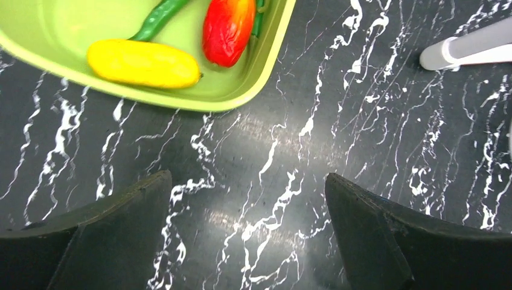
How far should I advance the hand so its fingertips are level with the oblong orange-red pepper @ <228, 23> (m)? ~0.204 m
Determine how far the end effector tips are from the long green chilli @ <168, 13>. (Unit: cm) ~25.3 cm
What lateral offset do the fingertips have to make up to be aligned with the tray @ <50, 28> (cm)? Left by 22.6 cm
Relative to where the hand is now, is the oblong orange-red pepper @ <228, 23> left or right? Left
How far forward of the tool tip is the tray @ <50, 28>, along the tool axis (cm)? ~20.8 cm
